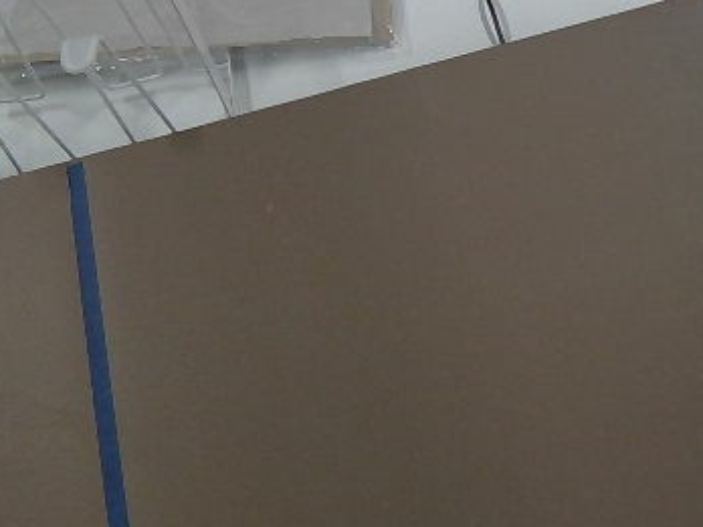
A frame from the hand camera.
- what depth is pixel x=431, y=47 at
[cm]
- 69.3 centimeters
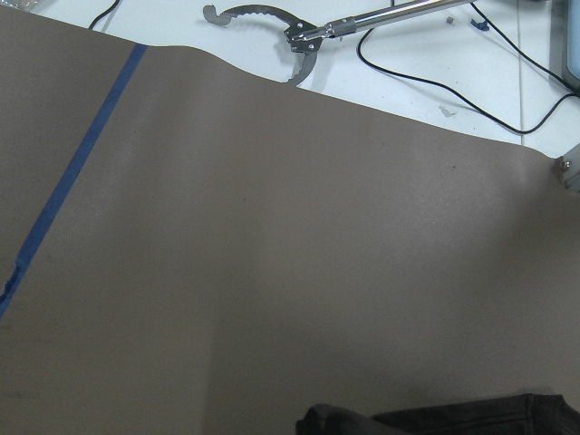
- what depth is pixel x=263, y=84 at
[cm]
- 35.4 centimeters
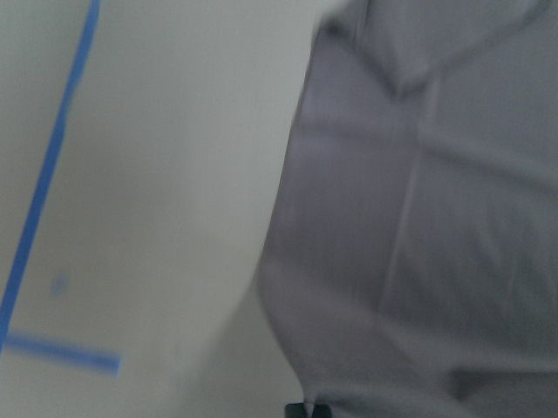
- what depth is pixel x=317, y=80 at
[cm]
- 34.3 centimeters
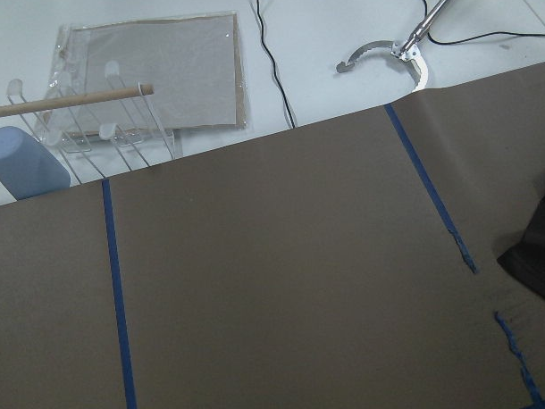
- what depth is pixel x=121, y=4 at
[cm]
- 83.7 centimeters
